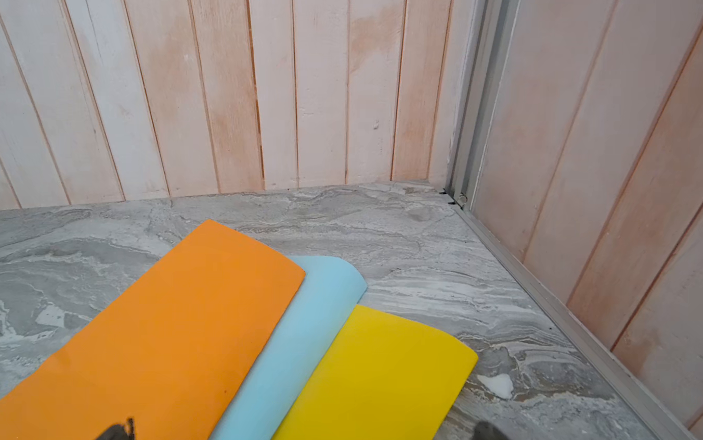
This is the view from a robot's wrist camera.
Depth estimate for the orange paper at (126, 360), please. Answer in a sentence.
It's 19.5 centimeters away.
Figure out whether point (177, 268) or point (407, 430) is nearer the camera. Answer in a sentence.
Point (407, 430) sits closer.
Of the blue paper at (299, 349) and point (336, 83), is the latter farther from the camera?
yes
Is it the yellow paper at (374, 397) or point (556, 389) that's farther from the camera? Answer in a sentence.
Point (556, 389) lies farther out.
